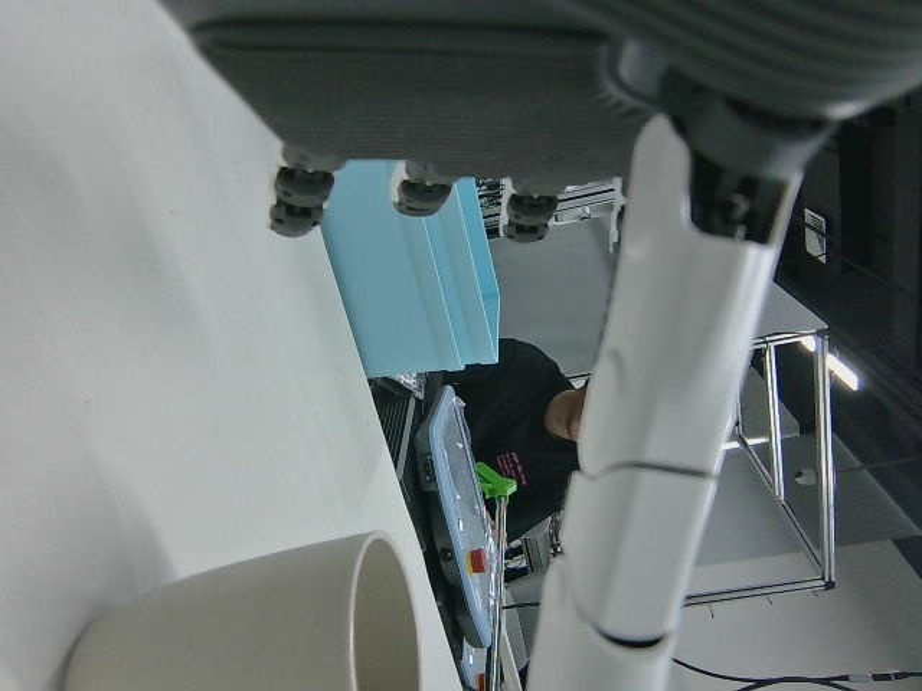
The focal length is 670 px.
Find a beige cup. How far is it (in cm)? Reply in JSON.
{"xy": [311, 618], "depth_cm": 20.2}
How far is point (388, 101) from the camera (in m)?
0.08
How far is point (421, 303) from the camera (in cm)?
59.2
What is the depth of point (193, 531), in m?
0.31
